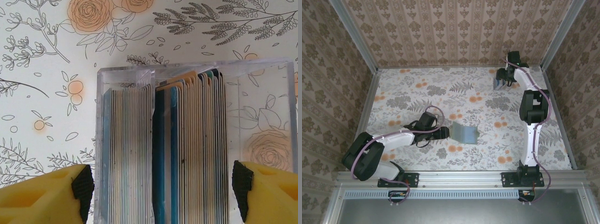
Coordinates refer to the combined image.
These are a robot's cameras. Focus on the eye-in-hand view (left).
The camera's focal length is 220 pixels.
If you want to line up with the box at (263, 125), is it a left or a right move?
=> Easy: right.
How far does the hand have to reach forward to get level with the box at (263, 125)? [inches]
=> 2.4 inches ahead.
